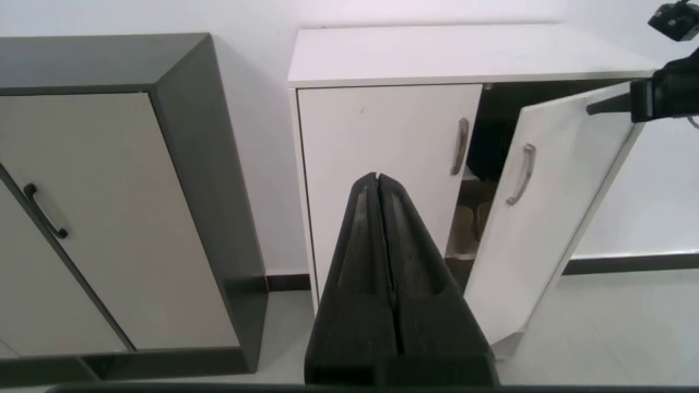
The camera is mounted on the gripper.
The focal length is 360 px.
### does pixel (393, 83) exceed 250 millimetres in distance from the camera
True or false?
True

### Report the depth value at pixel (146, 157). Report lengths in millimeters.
516 millimetres

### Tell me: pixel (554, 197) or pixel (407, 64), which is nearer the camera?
Pixel (407, 64)

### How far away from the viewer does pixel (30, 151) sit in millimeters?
508 millimetres

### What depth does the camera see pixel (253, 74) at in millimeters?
730 millimetres

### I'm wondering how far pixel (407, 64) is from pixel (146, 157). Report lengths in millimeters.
387 millimetres

